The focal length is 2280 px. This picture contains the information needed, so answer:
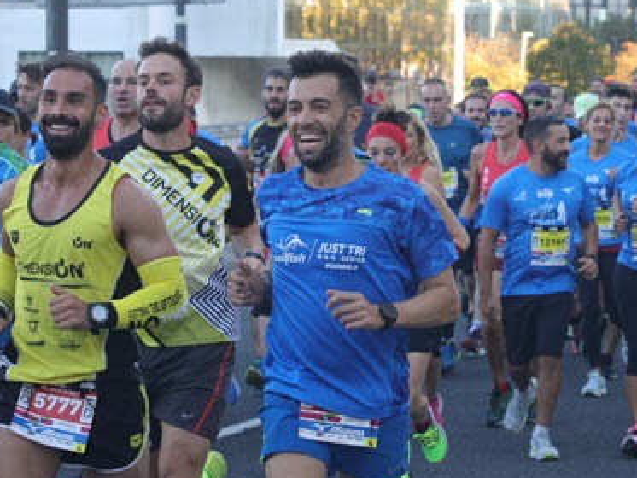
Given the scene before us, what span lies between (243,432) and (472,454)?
1.39 metres

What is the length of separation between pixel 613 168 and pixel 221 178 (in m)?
5.64

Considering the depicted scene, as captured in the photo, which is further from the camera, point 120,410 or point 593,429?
point 593,429

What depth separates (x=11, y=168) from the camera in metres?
8.85

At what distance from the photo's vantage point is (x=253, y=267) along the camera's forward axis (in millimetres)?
6745

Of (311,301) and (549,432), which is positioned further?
(549,432)

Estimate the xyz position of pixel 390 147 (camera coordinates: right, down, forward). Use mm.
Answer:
(371, -474, 11865)

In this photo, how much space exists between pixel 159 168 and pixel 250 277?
4.19 feet

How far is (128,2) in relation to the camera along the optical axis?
749 inches

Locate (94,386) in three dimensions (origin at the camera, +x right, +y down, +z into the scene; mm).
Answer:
(-644, 425, 6698)

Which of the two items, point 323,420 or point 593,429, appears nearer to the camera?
point 323,420

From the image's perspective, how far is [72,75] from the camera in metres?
6.81

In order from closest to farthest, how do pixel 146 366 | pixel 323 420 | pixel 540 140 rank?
pixel 323 420 → pixel 146 366 → pixel 540 140

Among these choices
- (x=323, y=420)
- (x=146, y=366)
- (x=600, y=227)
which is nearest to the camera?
(x=323, y=420)

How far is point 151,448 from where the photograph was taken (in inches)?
356

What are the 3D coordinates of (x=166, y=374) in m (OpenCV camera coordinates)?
(-0.50, 0.44, 7.59)

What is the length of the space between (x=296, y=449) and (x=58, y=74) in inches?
52.0

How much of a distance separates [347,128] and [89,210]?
0.78m

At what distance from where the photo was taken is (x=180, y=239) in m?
7.99

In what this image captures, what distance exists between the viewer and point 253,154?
14066 mm

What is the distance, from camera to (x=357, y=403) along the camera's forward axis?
6.46 meters

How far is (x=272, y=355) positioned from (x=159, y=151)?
1.51m

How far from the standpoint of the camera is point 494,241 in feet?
39.7
